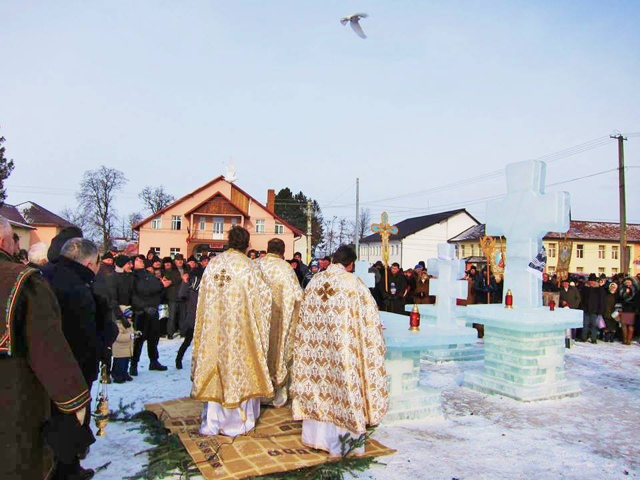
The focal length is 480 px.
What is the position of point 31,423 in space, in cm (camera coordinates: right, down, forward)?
(-140, 89, 232)

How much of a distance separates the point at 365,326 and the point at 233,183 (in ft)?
131

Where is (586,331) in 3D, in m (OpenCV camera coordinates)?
(6.64, 2.28, 11.95)

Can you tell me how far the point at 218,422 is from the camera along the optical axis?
15.5ft

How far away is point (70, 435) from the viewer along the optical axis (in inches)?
90.3

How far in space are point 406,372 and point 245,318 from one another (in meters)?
2.02

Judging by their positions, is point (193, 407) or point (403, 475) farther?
point (193, 407)

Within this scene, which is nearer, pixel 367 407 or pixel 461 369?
pixel 367 407

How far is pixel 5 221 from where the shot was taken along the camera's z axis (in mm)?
2490

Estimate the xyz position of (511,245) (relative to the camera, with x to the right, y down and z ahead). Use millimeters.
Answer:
(2778, 82, 6977)

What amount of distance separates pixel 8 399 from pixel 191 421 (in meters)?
2.97

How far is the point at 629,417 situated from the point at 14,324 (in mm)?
6557

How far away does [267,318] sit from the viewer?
16.8 feet

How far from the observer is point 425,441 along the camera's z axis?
15.8ft

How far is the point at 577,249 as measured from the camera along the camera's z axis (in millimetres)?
44688

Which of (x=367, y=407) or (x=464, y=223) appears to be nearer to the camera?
(x=367, y=407)

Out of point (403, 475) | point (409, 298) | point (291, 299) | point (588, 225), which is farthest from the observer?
point (588, 225)

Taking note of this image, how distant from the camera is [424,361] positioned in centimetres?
887

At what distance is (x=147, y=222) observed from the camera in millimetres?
41312

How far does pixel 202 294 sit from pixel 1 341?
2726 mm

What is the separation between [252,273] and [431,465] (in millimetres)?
2451

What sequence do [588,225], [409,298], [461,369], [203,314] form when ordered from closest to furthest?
[203,314] < [461,369] < [409,298] < [588,225]

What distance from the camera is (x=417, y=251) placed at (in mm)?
53312
